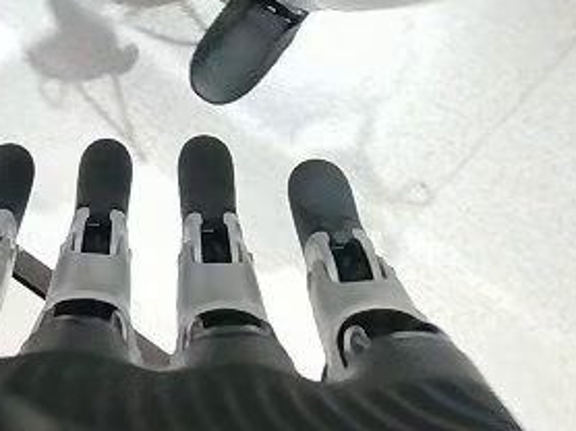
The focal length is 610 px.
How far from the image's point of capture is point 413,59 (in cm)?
58.9

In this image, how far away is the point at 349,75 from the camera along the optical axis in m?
0.58

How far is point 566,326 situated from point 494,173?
15.9cm

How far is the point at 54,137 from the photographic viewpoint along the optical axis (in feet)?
1.83

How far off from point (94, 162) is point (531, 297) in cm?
57.4

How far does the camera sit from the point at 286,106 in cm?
58.2

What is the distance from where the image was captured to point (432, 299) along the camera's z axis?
0.65 metres

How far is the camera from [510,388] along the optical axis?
67.7cm

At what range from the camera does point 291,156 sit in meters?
0.59

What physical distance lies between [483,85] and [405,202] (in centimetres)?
12.0

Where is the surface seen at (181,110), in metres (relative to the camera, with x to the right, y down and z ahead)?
(-0.096, -0.097, 0.569)

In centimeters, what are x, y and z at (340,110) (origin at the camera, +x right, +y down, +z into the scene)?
(4.5, -9.5, 59.0)

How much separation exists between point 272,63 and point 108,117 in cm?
15.7

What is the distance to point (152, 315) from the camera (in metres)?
0.61

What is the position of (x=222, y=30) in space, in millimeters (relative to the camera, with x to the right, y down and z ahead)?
(-54, -161, 534)

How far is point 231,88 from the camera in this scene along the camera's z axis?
548mm

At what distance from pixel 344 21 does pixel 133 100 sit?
0.653 feet

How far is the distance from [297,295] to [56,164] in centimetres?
26.5
